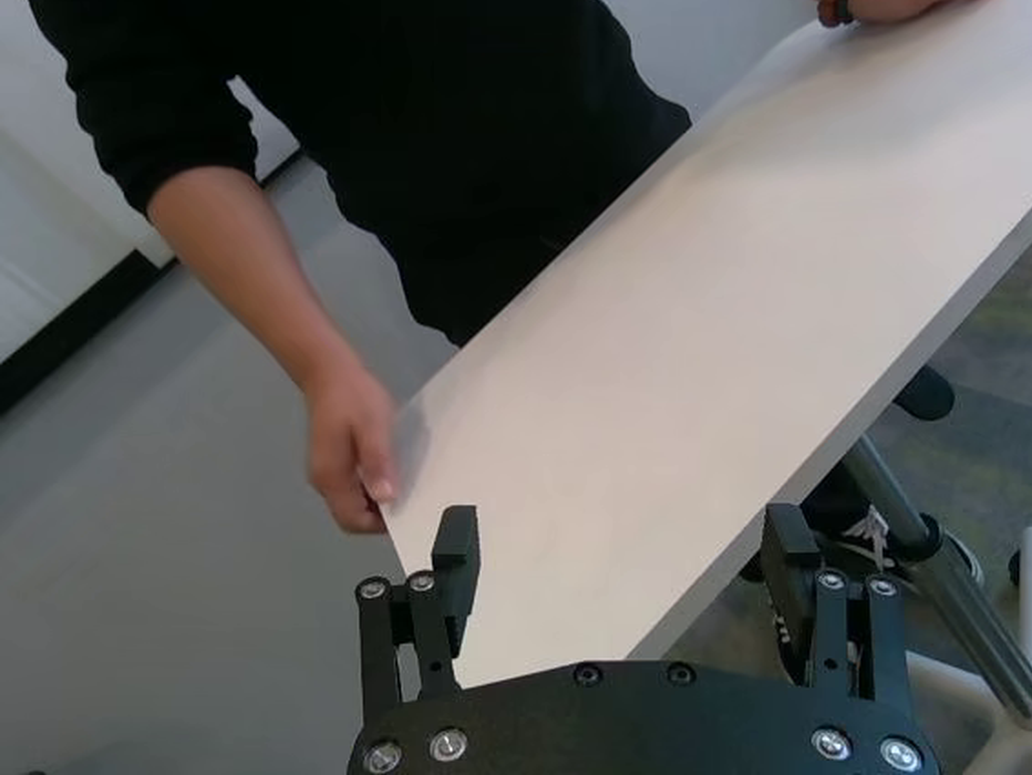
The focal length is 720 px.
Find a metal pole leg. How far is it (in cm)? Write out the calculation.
Location: (941, 575)
Edges: (930, 600), (968, 573)
Size in the image = sqrt((968 - 930)^2 + (600 - 573)^2) = 47 px
Physical size: about 4.4 cm
Distance from the camera = focal length * physical size / size in the image = 720 * 4.4 / 47 = 67.4 cm
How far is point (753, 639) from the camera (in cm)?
118.4
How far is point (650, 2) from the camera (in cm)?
138.2
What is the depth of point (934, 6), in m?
0.558
